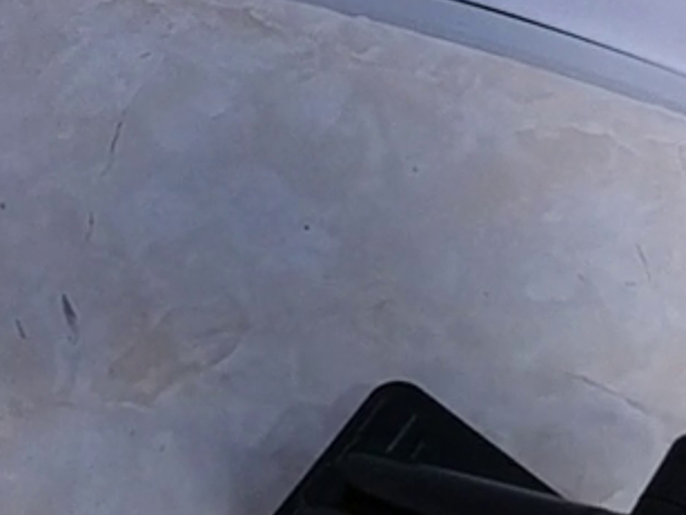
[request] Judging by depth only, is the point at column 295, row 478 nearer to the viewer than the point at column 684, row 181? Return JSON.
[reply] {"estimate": true}
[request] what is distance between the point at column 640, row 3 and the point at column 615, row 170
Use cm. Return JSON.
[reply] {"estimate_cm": 6.9}
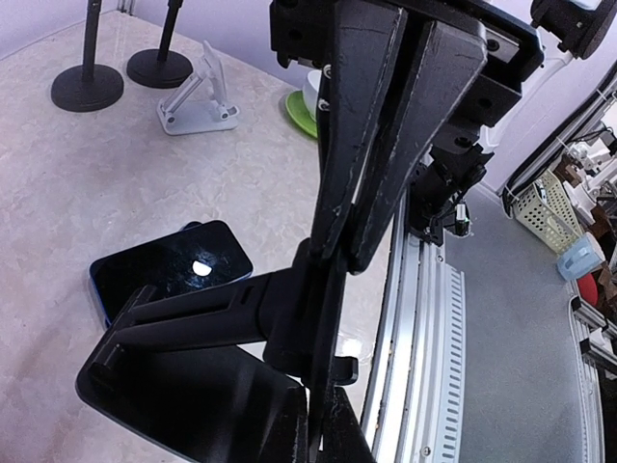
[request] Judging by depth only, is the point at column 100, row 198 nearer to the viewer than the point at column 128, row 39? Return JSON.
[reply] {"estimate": true}
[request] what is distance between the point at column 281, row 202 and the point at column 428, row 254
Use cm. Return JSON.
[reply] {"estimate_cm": 22.8}
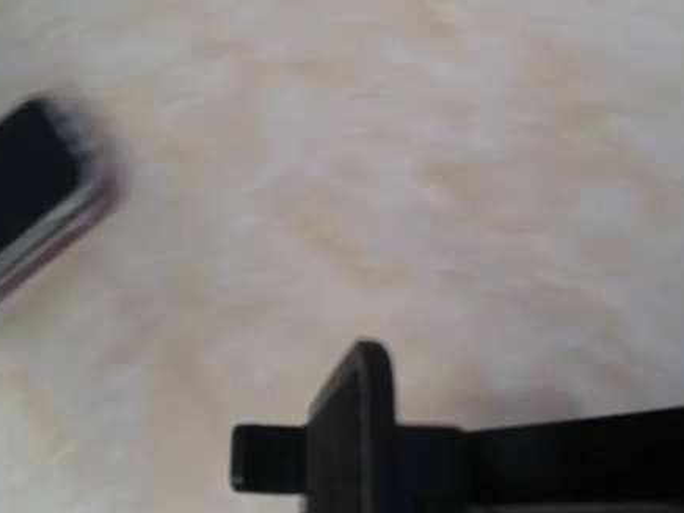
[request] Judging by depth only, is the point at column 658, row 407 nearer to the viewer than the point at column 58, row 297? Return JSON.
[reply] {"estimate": true}
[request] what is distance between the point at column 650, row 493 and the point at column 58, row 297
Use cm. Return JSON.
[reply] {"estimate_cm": 26.7}
